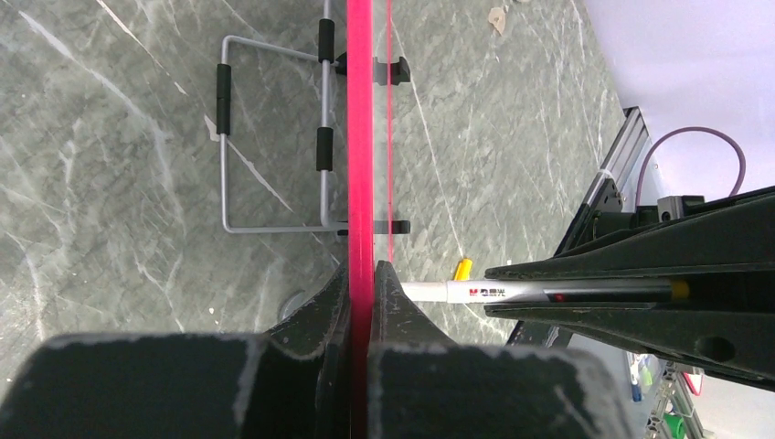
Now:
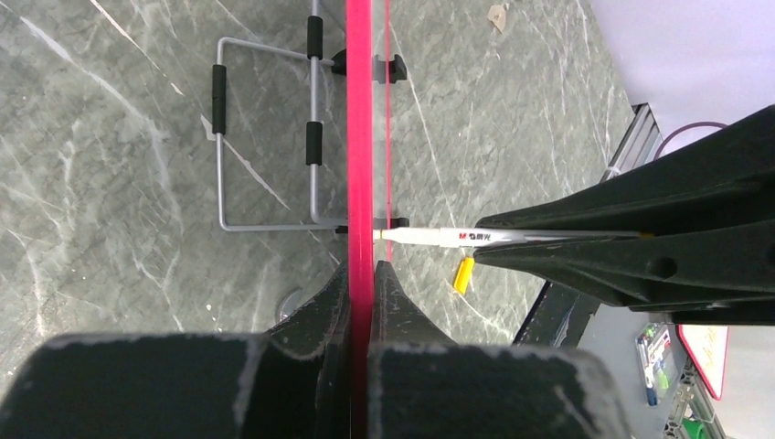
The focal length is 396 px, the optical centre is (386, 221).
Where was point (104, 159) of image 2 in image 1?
[106, 160]
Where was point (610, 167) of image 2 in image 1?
[602, 170]
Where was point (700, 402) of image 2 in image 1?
[681, 398]
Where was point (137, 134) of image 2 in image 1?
[140, 135]
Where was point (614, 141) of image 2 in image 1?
[606, 144]
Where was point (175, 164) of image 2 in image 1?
[179, 165]
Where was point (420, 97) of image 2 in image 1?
[422, 99]
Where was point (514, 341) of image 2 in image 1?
[509, 341]
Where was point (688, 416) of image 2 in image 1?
[669, 411]
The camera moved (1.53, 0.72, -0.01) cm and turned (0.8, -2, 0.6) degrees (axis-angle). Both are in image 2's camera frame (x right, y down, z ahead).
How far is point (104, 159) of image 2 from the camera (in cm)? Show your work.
Match in image 1: (106, 160)
Lens distortion: small
Without the rotation = (106, 160) rotated by (-0.8, 2, -0.6) degrees = (126, 170)
Shift in x = 126 - 104 = 22 px
Pixels from centre = 126 - 386 = -260 px
Depth = (focal length * move right - pixels from centre * move ahead) / shift = (396 * 1.53 - (-260) * (-0.01)) / 22 = (605.88 - 2.6) / 22 = 603.28 / 22 = 27.4 cm
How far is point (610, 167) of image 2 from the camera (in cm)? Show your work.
Match in image 1: (602, 170)
Lens distortion: small
Without the rotation = (602, 170) rotated by (-0.8, 2, -0.6) degrees = (619, 172)
Shift in x = 619 - 610 = 9 px, too small to triangulate
Depth by eye ≈ 66.4 cm
